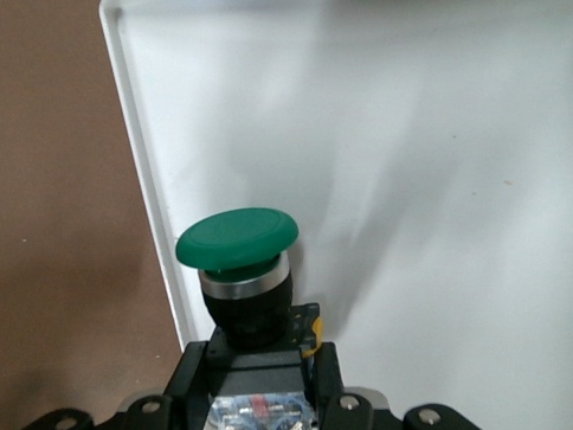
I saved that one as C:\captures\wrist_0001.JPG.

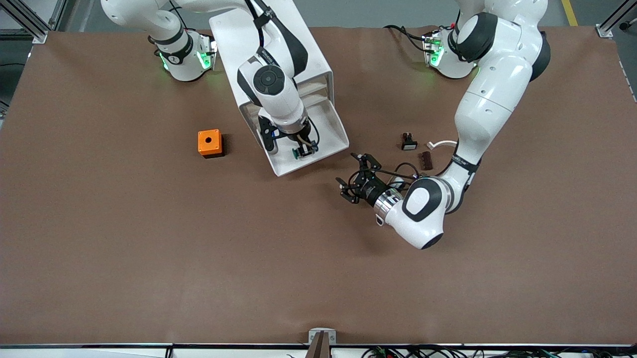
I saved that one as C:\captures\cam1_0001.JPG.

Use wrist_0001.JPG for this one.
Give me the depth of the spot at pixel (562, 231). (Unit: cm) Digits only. 20.6
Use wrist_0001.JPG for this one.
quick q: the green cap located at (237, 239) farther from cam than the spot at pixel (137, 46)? no
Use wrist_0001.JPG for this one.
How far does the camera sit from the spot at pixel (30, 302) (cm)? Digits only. 28.6
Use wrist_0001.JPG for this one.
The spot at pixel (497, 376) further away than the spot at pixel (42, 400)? no
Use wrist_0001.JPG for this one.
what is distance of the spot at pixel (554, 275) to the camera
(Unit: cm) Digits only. 21.2
